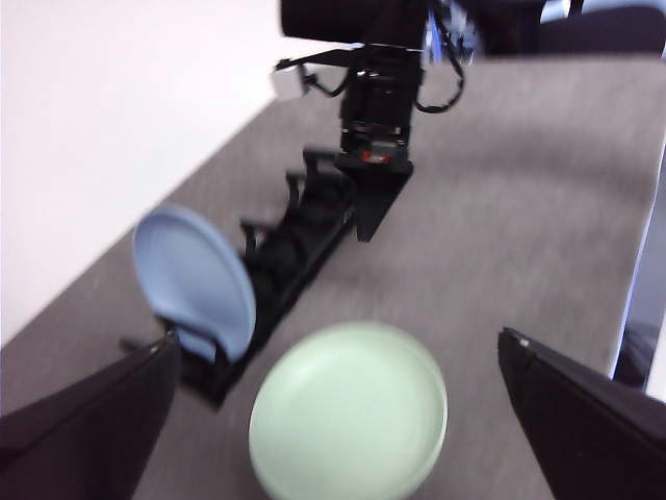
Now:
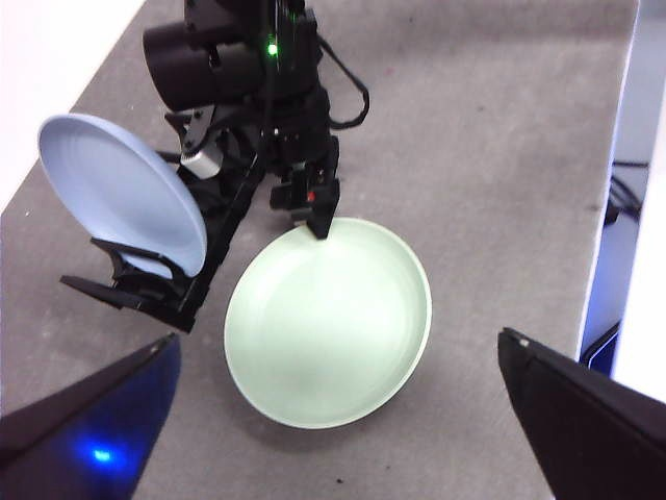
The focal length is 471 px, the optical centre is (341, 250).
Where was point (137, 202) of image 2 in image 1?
[202, 285]
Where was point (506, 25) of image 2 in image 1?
[537, 190]
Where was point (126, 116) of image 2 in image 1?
[202, 215]
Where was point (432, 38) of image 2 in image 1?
[473, 191]
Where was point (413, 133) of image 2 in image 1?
[448, 266]
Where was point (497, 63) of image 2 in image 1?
[527, 219]
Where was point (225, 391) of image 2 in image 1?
[240, 474]
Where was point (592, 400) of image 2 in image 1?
on the gripper
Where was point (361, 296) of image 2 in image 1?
[383, 402]
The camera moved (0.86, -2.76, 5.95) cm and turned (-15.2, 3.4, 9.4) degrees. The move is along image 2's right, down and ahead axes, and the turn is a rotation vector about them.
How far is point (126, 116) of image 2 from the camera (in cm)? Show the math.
In image 1: (202, 215)
Lens distortion: small
Without the rotation = (202, 215) rotated by (15.2, -3.4, -9.4) degrees = (148, 110)
Shift in x = 148 - 126 = 22 px
Pixels from centre = 148 - 341 = -193 px
Depth = (focal length * move right - pixels from centre * move ahead) / shift = (471 * 0.86 - (-193) * 5.95) / 22 = (405.06 - (-1148.35)) / 22 = 1553.41 / 22 = 70.6 cm
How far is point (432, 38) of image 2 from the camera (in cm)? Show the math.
In image 1: (473, 191)
Lens distortion: small
Without the rotation = (473, 191) rotated by (15.2, -3.4, -9.4) degrees = (430, 38)
Shift in x = 430 - 432 = -2 px, too small to triangulate
Estimated depth ~ 57.4 cm
